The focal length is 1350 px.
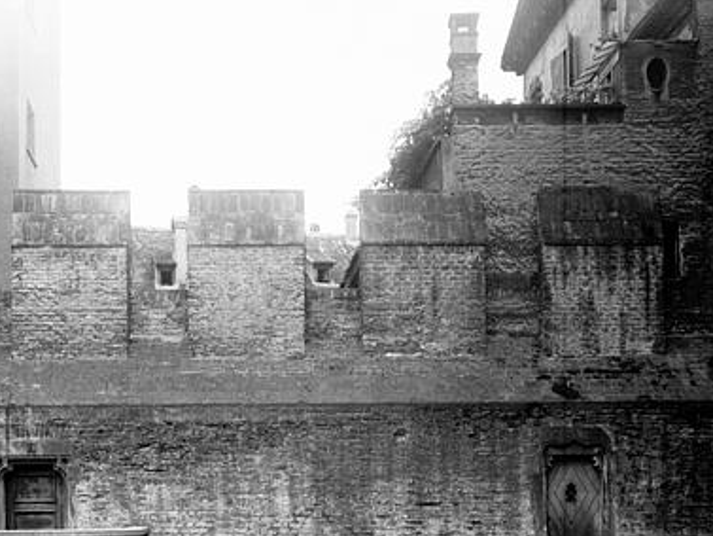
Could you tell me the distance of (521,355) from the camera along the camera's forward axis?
18.9 m

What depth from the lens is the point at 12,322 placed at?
18708 mm

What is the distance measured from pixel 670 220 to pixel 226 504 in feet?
24.7

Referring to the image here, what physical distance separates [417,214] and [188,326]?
3.60m

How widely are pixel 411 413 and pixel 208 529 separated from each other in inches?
123

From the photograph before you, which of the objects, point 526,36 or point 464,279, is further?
point 526,36

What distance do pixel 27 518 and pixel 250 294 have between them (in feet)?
14.3

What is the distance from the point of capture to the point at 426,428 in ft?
59.6

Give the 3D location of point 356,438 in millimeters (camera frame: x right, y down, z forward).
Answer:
(1, 2293, 18127)

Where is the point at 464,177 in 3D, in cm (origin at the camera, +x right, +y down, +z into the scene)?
(156, -131, 1982)

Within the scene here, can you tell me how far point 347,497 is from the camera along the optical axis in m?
18.0

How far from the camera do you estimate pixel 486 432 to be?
1816 centimetres

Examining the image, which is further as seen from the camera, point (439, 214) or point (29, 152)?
point (29, 152)

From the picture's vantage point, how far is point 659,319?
19.0m

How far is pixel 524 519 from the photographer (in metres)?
18.0

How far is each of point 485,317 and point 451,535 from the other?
3102mm

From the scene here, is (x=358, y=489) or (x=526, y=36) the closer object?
(x=358, y=489)

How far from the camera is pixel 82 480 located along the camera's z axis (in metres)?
17.9

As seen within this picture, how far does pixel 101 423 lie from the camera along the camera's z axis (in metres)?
18.0

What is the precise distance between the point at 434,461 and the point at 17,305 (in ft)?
20.2

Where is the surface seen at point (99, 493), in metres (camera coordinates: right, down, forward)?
(-3.45, 3.02, 17.85)
